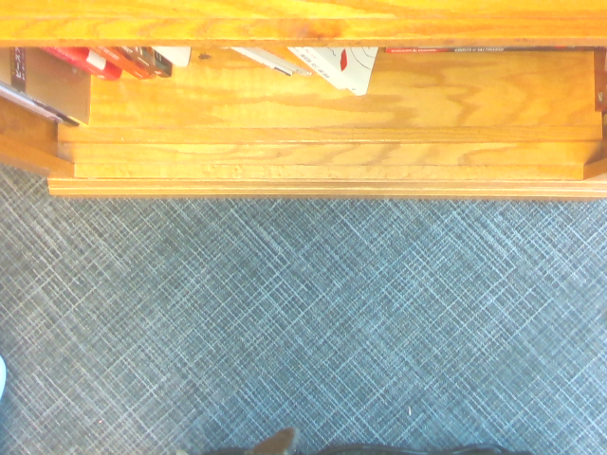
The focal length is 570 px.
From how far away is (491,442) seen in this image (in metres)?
0.88

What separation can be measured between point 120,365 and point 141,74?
0.44 m

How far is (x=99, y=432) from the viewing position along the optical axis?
2.894 feet

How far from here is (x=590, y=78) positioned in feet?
2.63

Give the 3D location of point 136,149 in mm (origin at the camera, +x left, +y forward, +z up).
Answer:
(240, 823, 104)

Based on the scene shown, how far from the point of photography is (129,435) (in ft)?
2.89

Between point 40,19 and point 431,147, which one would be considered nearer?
point 40,19

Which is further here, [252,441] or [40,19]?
[252,441]

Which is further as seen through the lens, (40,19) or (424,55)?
(424,55)

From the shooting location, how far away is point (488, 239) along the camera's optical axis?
0.89 meters

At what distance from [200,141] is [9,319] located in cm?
41.1

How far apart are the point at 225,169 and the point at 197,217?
114 mm

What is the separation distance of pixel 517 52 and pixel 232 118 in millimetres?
407

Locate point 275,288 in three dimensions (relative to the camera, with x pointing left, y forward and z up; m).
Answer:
(0.046, 0.892, -0.103)

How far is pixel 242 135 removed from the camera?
81.9 cm

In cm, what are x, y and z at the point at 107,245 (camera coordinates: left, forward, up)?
(30.6, 89.8, -3.6)

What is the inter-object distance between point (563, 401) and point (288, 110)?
601 millimetres

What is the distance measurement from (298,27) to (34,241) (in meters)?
0.64

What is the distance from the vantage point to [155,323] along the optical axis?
89.1cm

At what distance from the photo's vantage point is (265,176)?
2.716 feet

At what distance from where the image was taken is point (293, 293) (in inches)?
35.11
